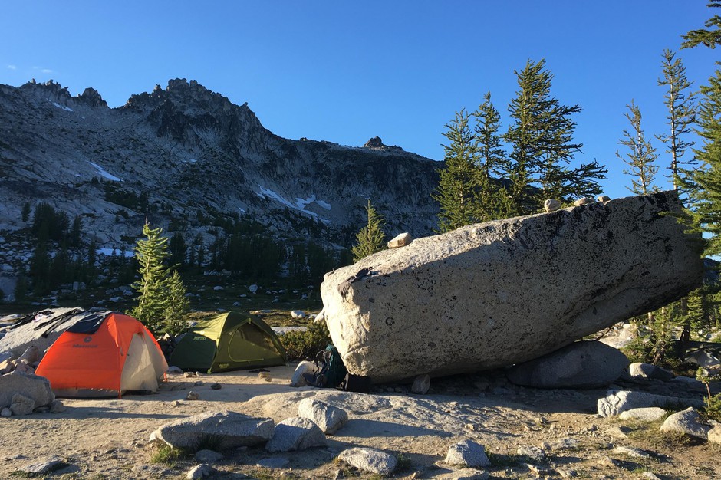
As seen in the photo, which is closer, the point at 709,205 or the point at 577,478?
the point at 577,478

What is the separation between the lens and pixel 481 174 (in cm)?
2261

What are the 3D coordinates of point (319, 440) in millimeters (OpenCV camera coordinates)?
(-702, 3433, 7238)

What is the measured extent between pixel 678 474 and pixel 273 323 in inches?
1020

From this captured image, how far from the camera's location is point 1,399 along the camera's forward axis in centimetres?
905

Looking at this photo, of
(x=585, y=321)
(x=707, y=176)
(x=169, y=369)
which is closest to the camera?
(x=707, y=176)

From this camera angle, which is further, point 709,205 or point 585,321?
point 585,321

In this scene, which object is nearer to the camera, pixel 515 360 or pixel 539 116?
pixel 515 360

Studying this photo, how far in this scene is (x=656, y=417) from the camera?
28.7ft

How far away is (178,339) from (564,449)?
15852 mm

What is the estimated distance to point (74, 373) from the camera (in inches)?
438

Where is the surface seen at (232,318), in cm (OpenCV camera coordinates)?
(-497, 306, 1645)

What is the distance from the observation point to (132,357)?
1168 centimetres

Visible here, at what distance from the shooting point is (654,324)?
16859mm

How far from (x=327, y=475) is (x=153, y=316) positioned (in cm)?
1643

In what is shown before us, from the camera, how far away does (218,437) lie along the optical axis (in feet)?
22.4

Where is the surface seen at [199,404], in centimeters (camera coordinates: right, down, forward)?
(-394, 404, 1038)

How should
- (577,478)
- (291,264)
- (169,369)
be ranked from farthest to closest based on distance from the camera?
(291,264) > (169,369) > (577,478)

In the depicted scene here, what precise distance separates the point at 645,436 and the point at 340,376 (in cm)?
762

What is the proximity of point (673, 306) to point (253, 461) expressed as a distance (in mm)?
17766

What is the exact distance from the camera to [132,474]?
19.1 ft

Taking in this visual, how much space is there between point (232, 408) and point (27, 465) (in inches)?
175

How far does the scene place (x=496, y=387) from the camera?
12.7m
